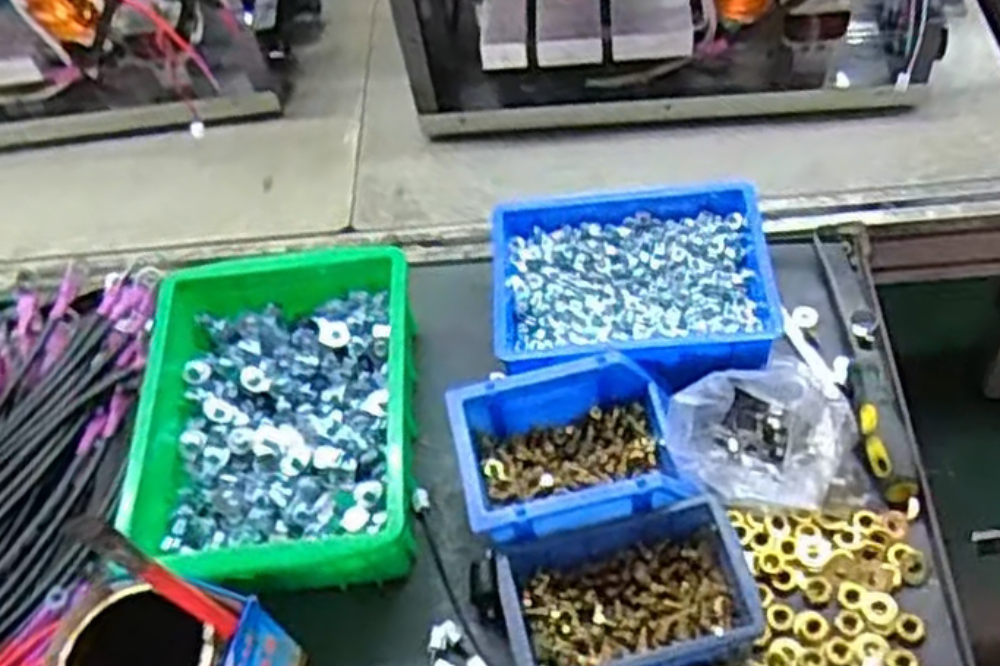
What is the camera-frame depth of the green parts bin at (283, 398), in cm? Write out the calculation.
Edge pixels: (266, 254), (264, 592)
Real size parallel to the image plane ≈ 23.8 cm
Size in pixels = √((266 - 264)² + (592 - 254)²) = 338 px
Focal length ≈ 980 px
Distance = focal length × real size / size in pixels = 980 × 23.8 / 338 = 69.0 cm
